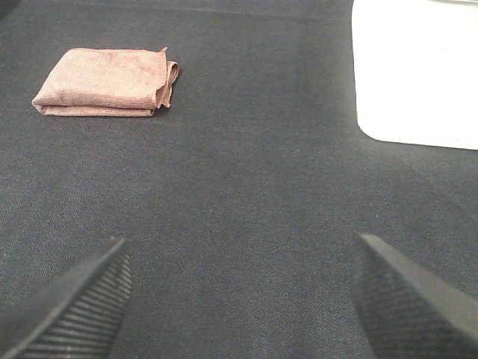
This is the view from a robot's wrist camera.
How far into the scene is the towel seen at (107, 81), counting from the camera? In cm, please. 51.6
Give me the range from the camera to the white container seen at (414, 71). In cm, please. 55.3
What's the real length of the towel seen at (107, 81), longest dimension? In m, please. 0.174
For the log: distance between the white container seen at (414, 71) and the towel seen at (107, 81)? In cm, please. 43.9
